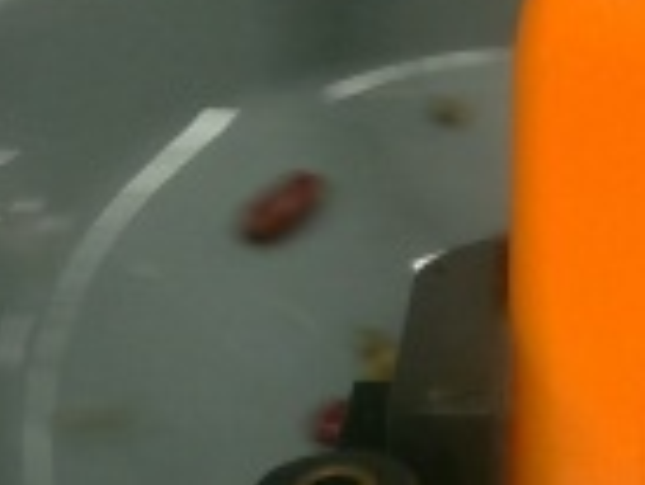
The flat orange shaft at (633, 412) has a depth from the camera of 3 in.
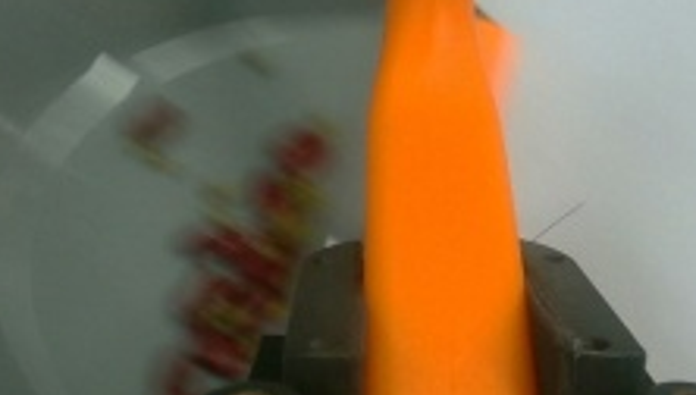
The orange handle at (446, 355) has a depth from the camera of 3 in.
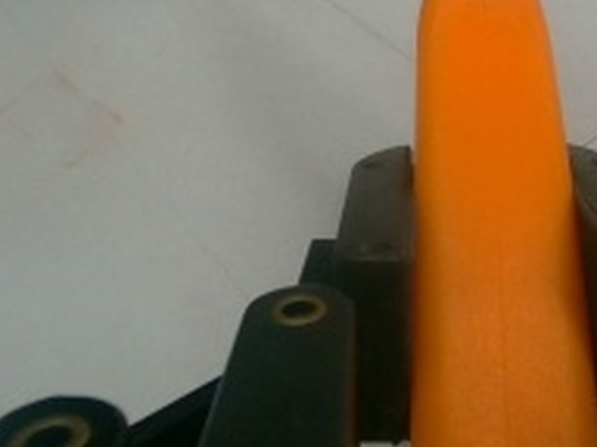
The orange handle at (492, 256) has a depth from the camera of 3 in.
